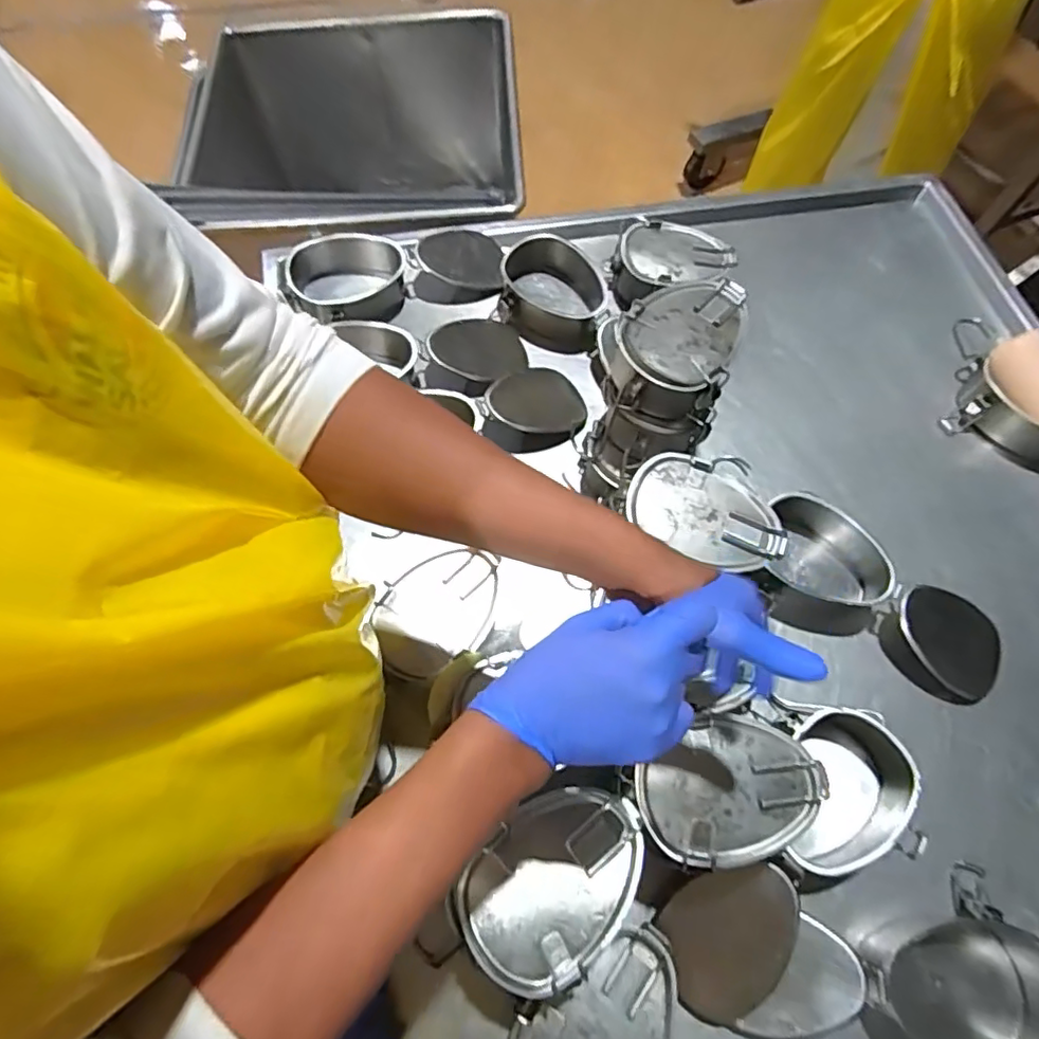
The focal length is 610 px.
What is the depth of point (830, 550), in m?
0.713
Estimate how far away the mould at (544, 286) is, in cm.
90.4
